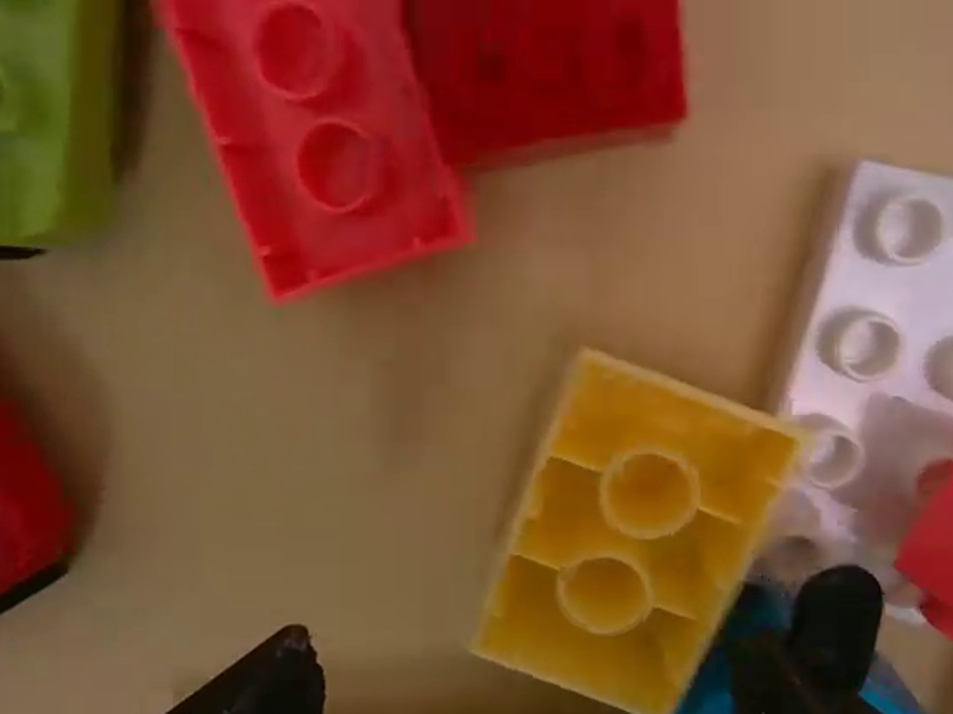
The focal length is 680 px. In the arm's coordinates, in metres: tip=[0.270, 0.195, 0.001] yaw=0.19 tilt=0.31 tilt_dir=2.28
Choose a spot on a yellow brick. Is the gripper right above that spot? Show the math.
Yellow brick: at (647, 495)
Where the gripper would land: (530, 640)
Error right in the image ≈ 0.017 m
Error up in the image ≈ 0.022 m
Image right, in the arm's axes = (cos(yaw), sin(yaw)) = (cos(0.19), sin(0.19)) = (0.982, 0.189)
Image up, in the arm's axes = (-sin(yaw), cos(yaw)) = (-0.189, 0.982)
Move = error right · image right + error up · image up = 0.017 · (0.982, 0.189) + 0.022 · (-0.189, 0.982) = (0.013, 0.025) m
New position = tip + move = (0.270, 0.195) + (0.013, 0.025) = (0.283, 0.220) m
Distance to move = √(0.013² + 0.025²) = 0.028 m
Lined up (within 0.02 m)? 0.028 ≥ 0.02, so no
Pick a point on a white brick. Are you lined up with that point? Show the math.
White brick: at (903, 310)
Where the gripper would land: (530, 640)
Error right in the image ≈ 0.052 m
Error up in the image ≈ 0.049 m
Image right, in the arm's axes = (cos(yaw), sin(yaw)) = (cos(0.19), sin(0.19)) = (0.982, 0.189)
Image up, in the arm's axes = (-sin(yaw), cos(yaw)) = (-0.189, 0.982)
Move = error right · image right + error up · image up = 0.052 · (0.982, 0.189) + 0.049 · (-0.189, 0.982) = (0.042, 0.058) m
New position = tip + move = (0.270, 0.195) + (0.042, 0.058) = (0.312, 0.253) m
Distance to move = √(0.042² + 0.058²) = 0.072 m
Lined up (within 0.02 m)? 0.072 ≥ 0.02, so no
